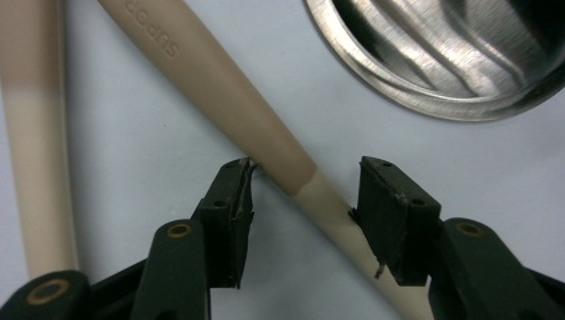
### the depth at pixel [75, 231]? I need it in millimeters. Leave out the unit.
104

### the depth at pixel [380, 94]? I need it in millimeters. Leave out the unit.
120

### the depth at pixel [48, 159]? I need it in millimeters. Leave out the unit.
97

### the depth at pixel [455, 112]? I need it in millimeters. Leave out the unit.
119

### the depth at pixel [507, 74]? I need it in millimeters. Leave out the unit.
122

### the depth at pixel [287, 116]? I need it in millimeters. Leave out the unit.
116

